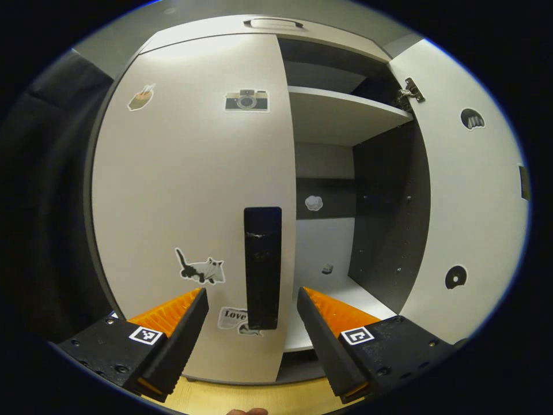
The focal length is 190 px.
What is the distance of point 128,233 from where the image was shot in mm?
159

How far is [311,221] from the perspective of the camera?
495mm

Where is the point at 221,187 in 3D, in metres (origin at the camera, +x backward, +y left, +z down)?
(-0.171, 0.053, -0.022)

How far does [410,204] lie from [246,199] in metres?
0.316

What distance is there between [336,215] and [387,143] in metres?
0.266

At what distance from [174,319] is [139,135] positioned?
211 millimetres

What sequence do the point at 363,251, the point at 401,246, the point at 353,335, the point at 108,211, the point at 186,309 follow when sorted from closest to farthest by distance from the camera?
the point at 353,335, the point at 186,309, the point at 108,211, the point at 401,246, the point at 363,251

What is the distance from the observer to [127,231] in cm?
15.8

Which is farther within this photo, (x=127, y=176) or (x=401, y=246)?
(x=401, y=246)

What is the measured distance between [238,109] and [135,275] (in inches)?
9.95

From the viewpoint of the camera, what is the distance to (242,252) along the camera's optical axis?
179mm

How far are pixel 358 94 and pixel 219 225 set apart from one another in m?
0.507

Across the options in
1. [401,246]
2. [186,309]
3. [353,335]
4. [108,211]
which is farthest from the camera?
[401,246]

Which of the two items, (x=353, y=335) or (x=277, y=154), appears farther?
(x=277, y=154)

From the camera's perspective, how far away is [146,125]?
0.153 metres

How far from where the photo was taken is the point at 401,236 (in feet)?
1.039

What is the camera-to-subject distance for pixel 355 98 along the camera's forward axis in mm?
227

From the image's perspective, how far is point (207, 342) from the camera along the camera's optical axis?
0.607 feet

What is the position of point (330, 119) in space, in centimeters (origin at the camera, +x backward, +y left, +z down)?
(-30.8, -11.0, -19.1)

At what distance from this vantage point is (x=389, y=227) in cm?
35.9

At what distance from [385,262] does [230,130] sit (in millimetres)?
428

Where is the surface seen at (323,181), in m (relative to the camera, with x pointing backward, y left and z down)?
(-0.490, -0.130, -0.081)

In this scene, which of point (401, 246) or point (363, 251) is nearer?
point (401, 246)
